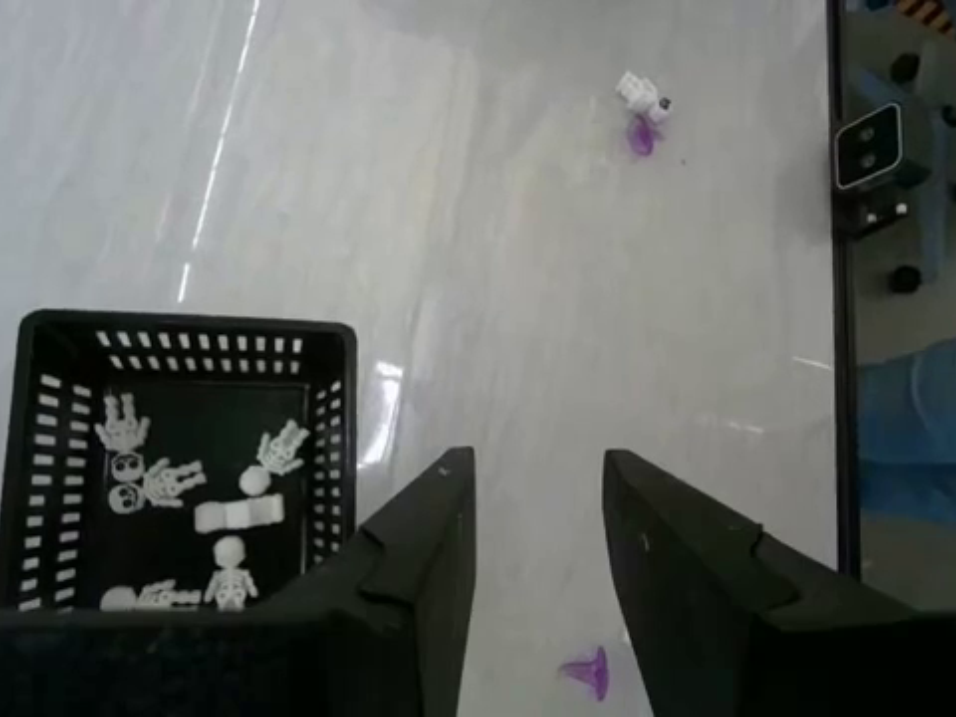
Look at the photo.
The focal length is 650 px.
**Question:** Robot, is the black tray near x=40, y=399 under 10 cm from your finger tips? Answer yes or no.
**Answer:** no

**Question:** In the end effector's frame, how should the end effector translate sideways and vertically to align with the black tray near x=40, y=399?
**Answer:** 16.2 cm to the left, 3.0 cm down

